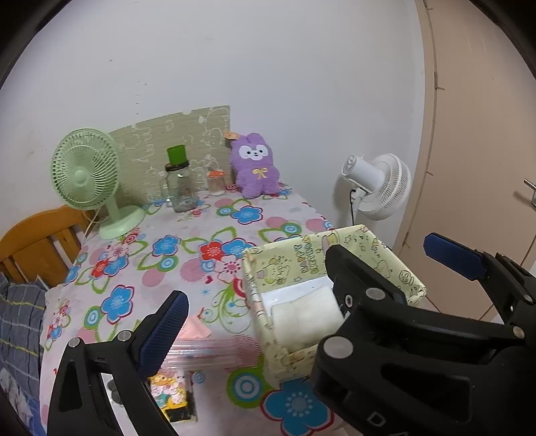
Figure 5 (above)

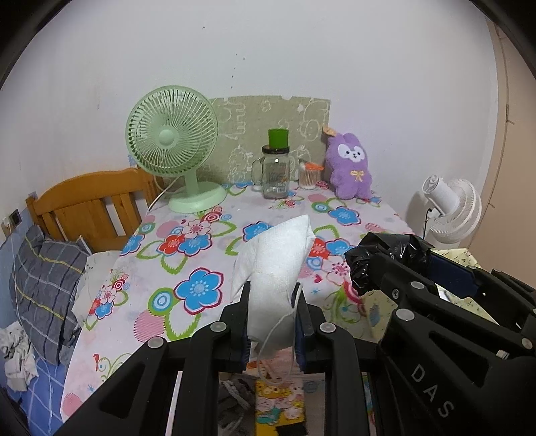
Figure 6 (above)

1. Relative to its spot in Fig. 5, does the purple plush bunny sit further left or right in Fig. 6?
Right.
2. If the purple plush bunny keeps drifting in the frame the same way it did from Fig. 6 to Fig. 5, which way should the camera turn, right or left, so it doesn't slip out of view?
Left.
